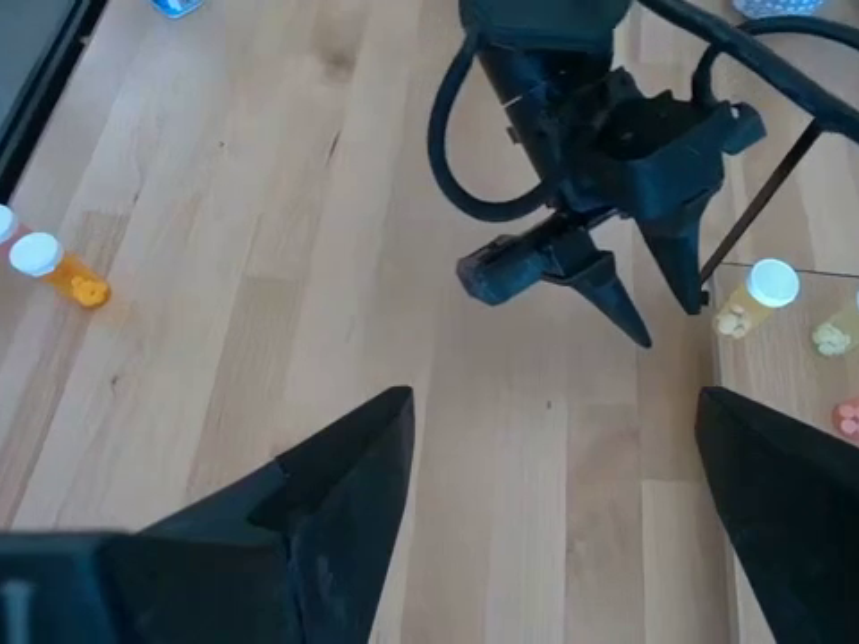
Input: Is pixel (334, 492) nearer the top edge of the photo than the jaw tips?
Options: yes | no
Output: no
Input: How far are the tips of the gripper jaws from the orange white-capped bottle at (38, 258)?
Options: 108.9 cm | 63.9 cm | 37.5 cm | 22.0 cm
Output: 37.5 cm
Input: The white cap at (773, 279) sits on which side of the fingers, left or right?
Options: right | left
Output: right
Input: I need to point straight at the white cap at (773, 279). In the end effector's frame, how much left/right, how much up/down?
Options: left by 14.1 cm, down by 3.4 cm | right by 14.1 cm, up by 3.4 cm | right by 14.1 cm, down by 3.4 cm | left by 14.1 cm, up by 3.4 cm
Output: right by 14.1 cm, down by 3.4 cm
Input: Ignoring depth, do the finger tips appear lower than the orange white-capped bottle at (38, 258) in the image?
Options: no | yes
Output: yes
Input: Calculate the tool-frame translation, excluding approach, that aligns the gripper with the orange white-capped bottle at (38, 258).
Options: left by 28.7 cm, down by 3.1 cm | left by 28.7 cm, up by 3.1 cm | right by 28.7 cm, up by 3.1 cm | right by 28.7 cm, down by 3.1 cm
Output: left by 28.7 cm, down by 3.1 cm
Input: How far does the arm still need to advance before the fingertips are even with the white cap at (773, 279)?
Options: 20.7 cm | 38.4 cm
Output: 20.7 cm
